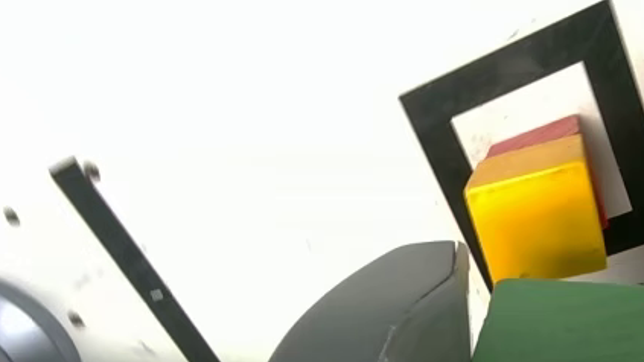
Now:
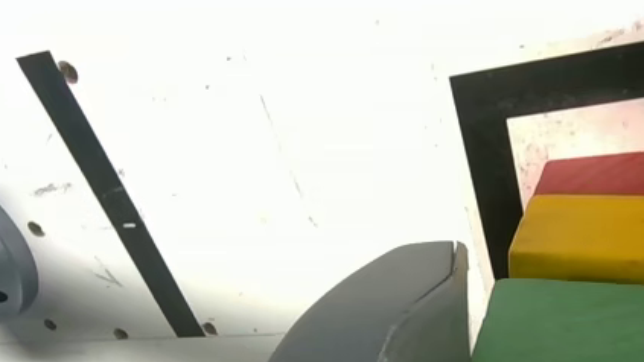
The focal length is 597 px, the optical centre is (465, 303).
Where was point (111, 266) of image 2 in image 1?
[146, 338]
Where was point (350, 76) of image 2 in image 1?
[320, 116]
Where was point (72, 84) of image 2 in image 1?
[95, 180]
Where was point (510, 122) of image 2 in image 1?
[455, 120]
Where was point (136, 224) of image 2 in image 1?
[163, 293]
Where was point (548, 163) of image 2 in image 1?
[492, 146]
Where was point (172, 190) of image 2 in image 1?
[190, 253]
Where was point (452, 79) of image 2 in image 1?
[402, 98]
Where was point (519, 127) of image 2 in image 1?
[463, 122]
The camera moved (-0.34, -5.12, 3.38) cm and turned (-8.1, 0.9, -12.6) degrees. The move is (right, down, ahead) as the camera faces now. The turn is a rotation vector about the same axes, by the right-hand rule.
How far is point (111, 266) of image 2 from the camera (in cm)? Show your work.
In image 1: (146, 338)
Lens distortion: small
Without the rotation = (146, 338) rotated by (8.1, -0.9, 12.6) degrees = (140, 181)
Disparity in y = 181 − 266 = -85 px
Pixels from centre = 181 − 303 = -122 px
Depth = (focal length × move down − pixels from centre × move ahead) ÷ disparity = (597 × (-5.12) − (-122) × 3.38) ÷ (-85) = (-3056.64 − (-412.36)) ÷ (-85) = -2644.28 ÷ (-85) = 31.1 cm
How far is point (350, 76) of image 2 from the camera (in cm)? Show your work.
In image 1: (320, 116)
Lens distortion: small
Without the rotation = (320, 116) rotated by (8.1, -0.9, 12.6) degrees = (358, -13)
Disparity in y = -13 − 76 = -89 px
Pixels from centre = -13 − 303 = -316 px
Depth = (focal length × move down − pixels from centre × move ahead) ÷ disparity = (597 × (-5.12) − (-316) × 3.38) ÷ (-89) = (-3056.64 − (-1068.08)) ÷ (-89) = -1988.56 ÷ (-89) = 22.3 cm
